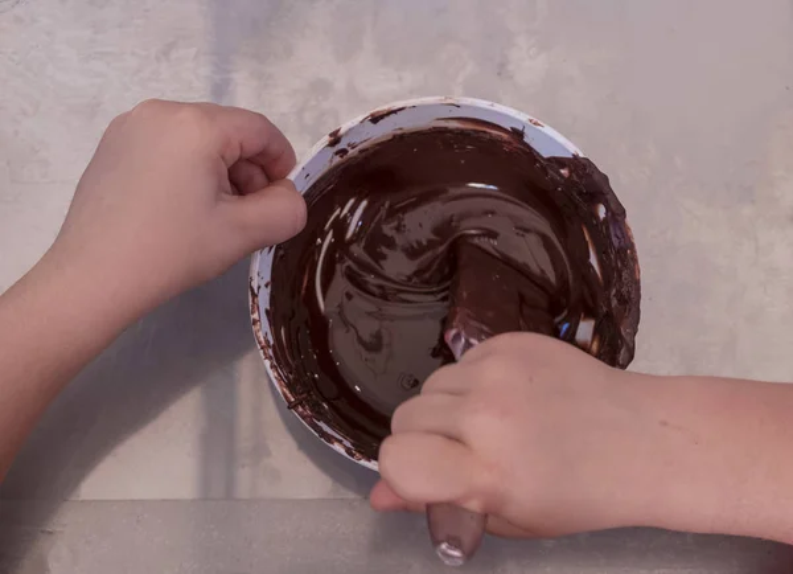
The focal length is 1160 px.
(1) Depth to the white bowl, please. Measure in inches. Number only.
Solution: 23.2
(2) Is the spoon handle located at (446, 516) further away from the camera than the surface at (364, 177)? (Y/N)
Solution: N
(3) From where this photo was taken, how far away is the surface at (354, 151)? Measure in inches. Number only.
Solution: 23.6
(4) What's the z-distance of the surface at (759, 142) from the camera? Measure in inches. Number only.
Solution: 26.3
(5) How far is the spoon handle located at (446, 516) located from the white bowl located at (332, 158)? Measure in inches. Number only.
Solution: 8.1
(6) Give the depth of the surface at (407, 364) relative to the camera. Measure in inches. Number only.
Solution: 24.0
